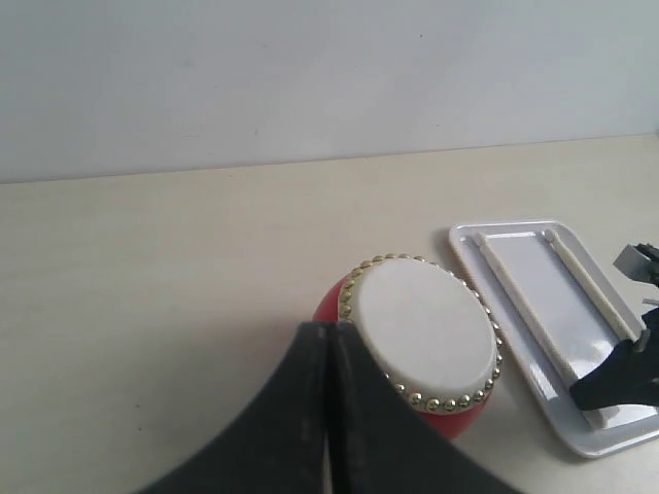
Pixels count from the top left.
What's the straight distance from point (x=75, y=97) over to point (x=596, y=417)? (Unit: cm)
54.3

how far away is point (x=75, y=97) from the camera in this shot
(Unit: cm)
42.5

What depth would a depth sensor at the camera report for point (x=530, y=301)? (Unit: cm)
55.7

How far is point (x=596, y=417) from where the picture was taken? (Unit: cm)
47.6

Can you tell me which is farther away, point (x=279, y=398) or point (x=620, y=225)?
point (x=620, y=225)

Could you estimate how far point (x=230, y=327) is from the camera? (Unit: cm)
42.8

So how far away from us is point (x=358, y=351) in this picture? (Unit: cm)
9.9

